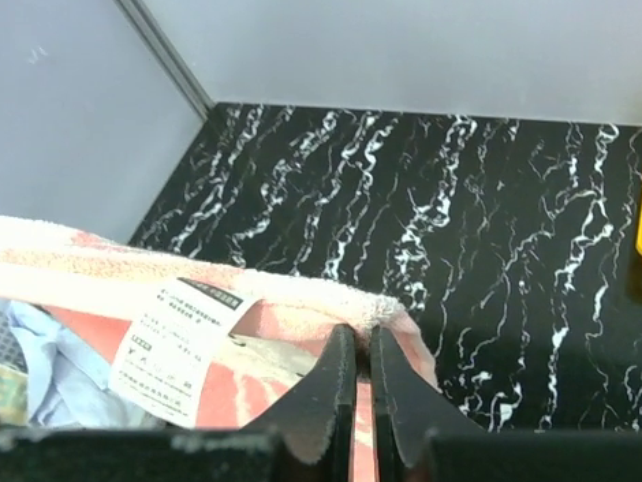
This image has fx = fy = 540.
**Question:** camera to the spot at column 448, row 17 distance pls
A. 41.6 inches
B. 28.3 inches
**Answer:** B

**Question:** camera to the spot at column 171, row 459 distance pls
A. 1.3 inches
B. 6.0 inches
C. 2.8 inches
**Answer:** A

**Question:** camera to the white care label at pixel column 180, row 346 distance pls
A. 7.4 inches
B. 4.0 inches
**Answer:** A

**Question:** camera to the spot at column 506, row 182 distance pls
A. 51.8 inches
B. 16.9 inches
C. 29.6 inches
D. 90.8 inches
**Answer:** C

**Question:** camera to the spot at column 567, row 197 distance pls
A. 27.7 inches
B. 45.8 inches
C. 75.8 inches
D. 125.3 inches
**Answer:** A

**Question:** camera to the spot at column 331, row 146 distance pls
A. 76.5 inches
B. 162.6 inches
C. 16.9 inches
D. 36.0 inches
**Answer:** D

